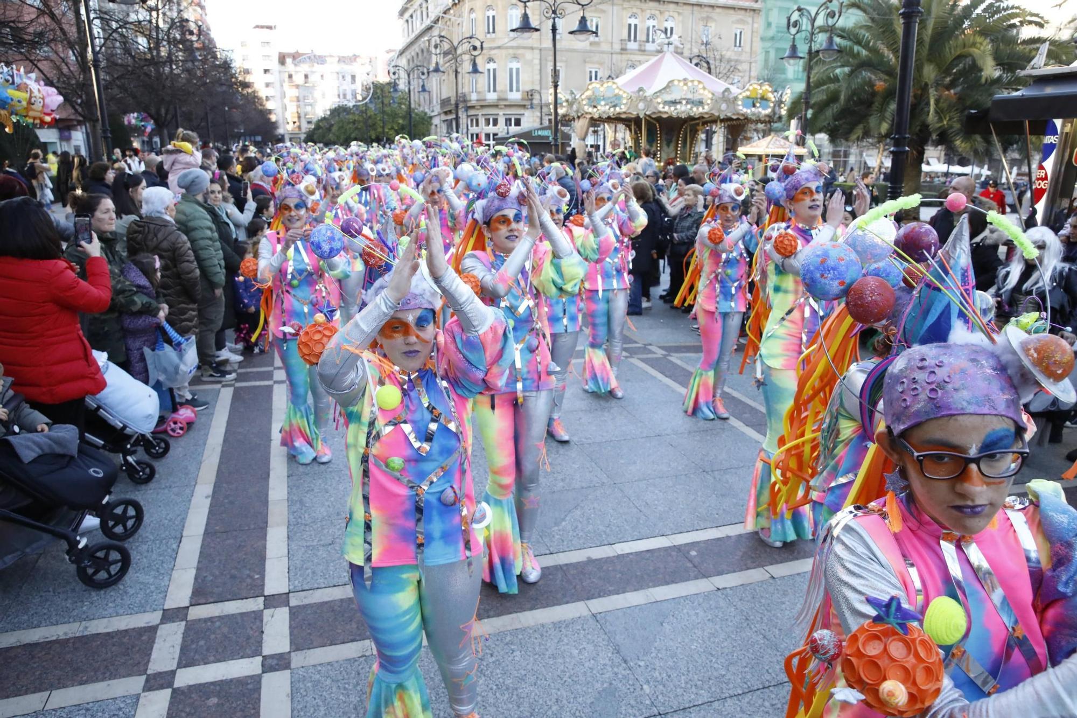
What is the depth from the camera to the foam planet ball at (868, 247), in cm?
231.2
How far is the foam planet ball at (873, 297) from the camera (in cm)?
194.1
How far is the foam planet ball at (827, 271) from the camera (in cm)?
217.0
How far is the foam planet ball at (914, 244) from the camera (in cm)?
234.2
